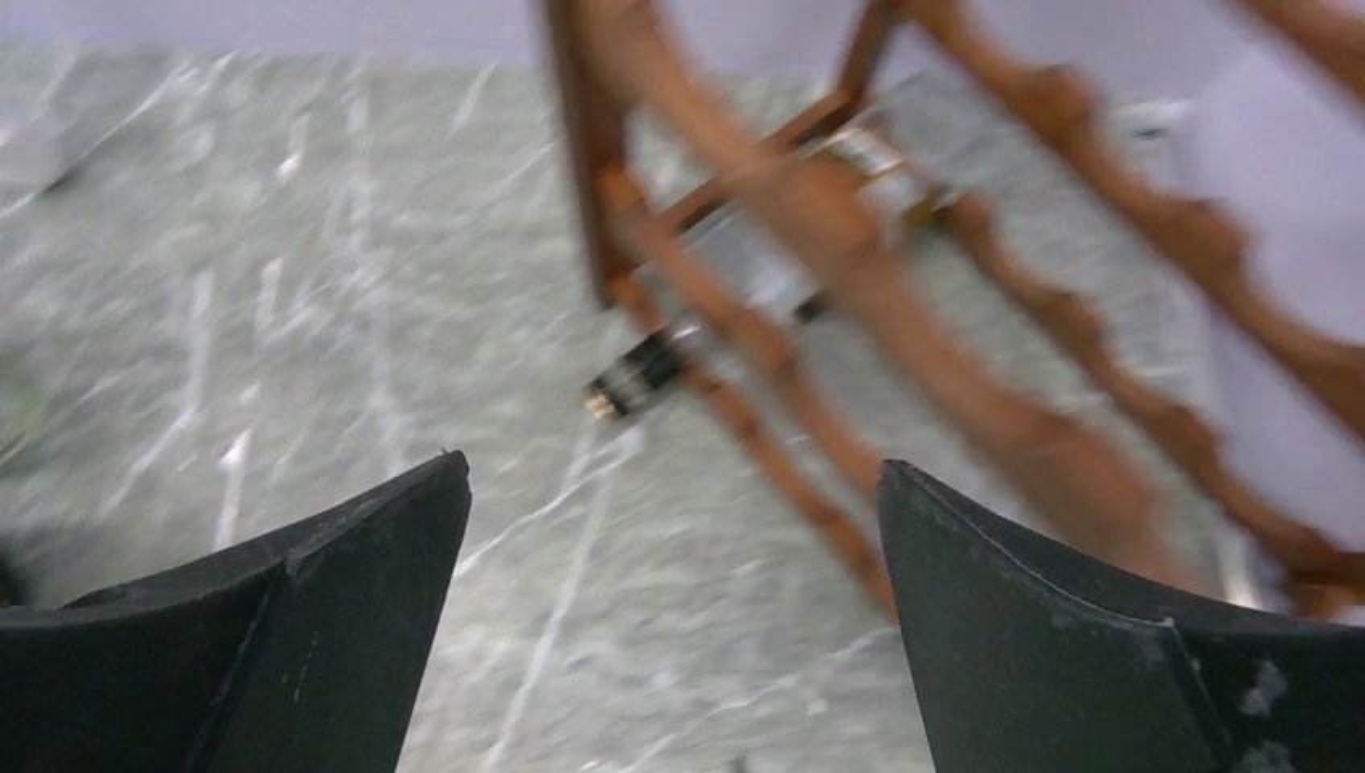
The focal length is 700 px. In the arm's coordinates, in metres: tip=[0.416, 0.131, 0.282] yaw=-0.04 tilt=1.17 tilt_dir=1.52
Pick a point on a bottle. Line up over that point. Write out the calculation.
Bottle: pixel (757, 266)
Going straight down, the gripper lands at: (669, 554)
Gap right in the image ≈ 0.056 m
Gap up in the image ≈ 0.187 m
Image right, in the arm's axes = (cos(yaw), sin(yaw)) = (cos(-0.04), sin(-0.04)) = (0.999, -0.040)
Image up, in the arm's axes = (-sin(yaw), cos(yaw)) = (0.040, 0.999)
Move = gap right × image right + gap up × image up = 0.056 × (0.999, -0.040) + 0.187 × (0.040, 0.999) = (0.063, 0.185) m
New position = tip + move = (0.416, 0.131) + (0.063, 0.185) = (0.479, 0.316) m
Distance to move = √(0.063² + 0.185²) = 0.195 m
Lined up already (within 0.02 m)? 0.195 ≥ 0.02, so no
